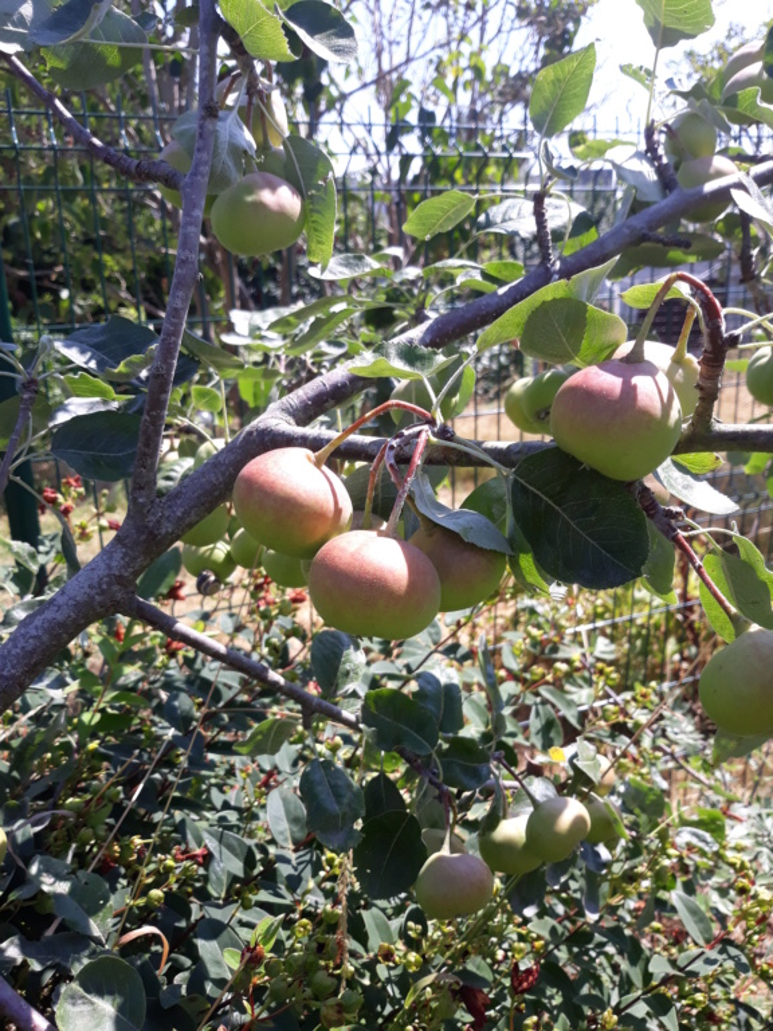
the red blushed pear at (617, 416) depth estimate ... 38.8 centimetres
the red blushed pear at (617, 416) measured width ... 4.3 centimetres
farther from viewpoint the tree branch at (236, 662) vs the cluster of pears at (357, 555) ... the tree branch
